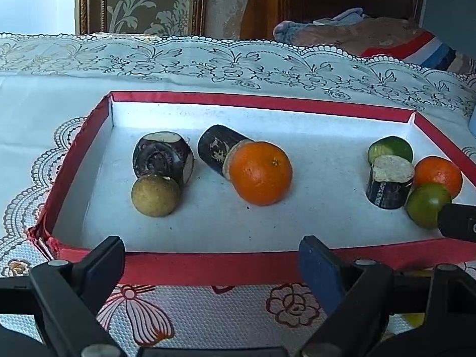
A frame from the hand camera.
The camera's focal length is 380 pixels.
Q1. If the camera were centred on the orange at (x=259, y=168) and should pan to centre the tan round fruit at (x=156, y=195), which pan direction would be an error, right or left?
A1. right

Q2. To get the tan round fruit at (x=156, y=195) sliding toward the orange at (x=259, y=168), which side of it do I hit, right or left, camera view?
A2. left

